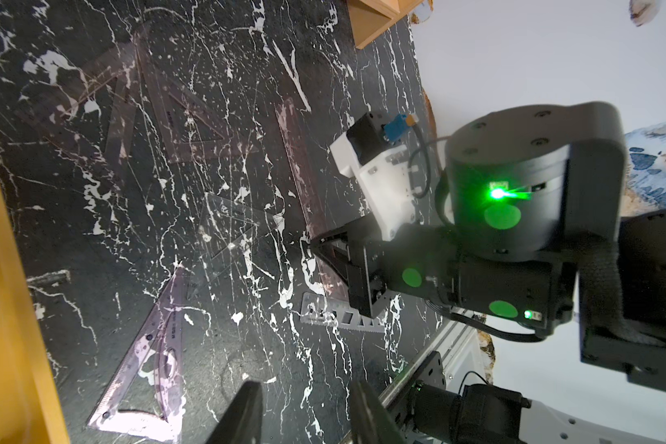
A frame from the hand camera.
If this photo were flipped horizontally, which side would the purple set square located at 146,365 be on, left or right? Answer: Right.
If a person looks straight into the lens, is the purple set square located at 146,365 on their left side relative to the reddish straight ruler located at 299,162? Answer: No.
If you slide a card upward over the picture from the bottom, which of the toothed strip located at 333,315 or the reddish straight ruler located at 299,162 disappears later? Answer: The reddish straight ruler.
